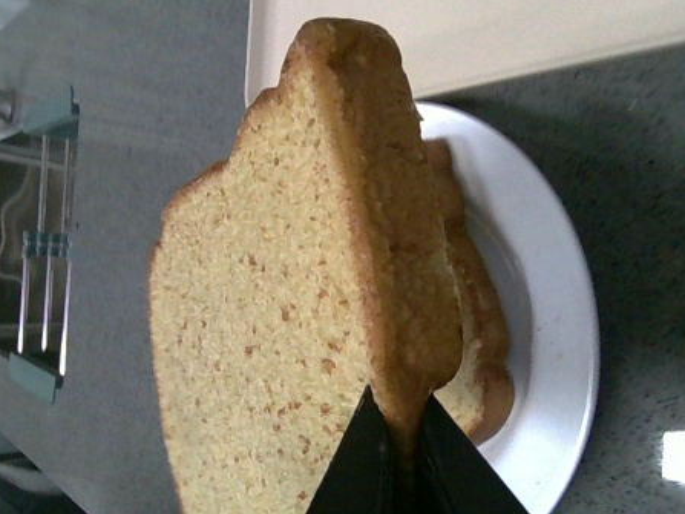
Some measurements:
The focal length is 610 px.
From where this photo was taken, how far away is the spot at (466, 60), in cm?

29.5 cm

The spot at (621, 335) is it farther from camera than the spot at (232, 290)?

yes

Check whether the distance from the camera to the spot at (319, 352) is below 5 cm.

no

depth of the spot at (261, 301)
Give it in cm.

13.3 cm

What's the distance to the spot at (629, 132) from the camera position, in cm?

24.0 cm

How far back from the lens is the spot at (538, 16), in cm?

26.9 cm

